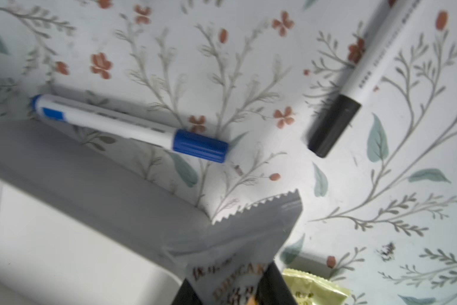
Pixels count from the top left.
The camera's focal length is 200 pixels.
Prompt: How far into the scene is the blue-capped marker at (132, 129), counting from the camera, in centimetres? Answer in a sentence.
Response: In this image, the depth of the blue-capped marker at (132, 129) is roughly 13.9 centimetres.

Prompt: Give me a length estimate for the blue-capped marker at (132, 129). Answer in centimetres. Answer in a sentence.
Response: In the real world, the longest dimension of the blue-capped marker at (132, 129) is about 14.3 centimetres.

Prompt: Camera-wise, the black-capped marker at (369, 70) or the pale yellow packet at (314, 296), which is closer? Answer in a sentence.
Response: Comparing the black-capped marker at (369, 70) and the pale yellow packet at (314, 296), the smaller distance from the camera belongs to the black-capped marker.

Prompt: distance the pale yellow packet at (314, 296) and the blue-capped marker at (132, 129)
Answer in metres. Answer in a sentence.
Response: In the real scene, the pale yellow packet at (314, 296) and the blue-capped marker at (132, 129) are separated by 0.184 metres, point to point.

